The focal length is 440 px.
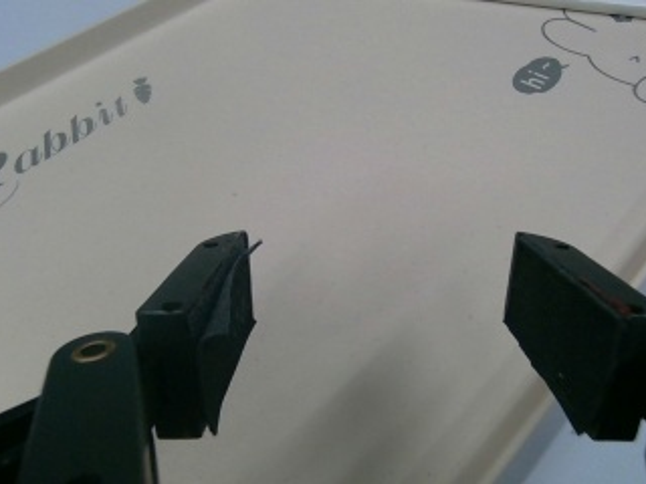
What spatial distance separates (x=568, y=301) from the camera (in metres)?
0.08

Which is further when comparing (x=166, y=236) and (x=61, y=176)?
(x=61, y=176)

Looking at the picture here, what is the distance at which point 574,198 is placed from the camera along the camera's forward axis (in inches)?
6.63

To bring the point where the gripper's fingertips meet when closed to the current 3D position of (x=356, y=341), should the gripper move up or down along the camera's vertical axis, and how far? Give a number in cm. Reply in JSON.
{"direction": "down", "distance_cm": 2.5}

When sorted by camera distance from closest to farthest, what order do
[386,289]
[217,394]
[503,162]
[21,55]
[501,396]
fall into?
[217,394], [501,396], [386,289], [503,162], [21,55]

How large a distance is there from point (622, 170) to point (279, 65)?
164 millimetres

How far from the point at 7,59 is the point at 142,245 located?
15.9 cm

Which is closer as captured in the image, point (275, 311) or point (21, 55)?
point (275, 311)

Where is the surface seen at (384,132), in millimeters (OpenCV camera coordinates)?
(27, -49, 194)

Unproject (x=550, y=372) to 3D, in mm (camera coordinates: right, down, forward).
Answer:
(45, 26, 84)

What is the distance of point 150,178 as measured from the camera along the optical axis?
18.8 cm

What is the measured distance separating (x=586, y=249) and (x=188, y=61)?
0.20 metres

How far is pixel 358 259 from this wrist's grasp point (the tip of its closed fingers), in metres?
0.05

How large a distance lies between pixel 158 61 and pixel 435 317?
0.19 meters

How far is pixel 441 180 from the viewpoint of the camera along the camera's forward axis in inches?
7.00

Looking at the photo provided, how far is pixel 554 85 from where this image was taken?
0.20 metres

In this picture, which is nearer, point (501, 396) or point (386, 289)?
point (501, 396)

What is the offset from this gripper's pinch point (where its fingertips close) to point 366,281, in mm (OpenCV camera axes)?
(2, 6, 43)

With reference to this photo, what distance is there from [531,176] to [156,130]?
16.6cm

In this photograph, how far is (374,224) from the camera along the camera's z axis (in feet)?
0.55

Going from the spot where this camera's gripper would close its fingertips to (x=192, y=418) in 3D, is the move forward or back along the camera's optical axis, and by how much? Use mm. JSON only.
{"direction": "back", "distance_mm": 40}

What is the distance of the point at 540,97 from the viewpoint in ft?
0.65

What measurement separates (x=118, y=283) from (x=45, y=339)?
0.03 meters

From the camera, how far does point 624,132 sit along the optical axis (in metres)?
0.18

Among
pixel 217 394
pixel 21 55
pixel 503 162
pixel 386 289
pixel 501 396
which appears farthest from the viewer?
pixel 21 55

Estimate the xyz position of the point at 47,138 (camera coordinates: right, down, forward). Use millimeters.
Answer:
(-126, -48, 204)

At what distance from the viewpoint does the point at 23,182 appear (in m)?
0.19
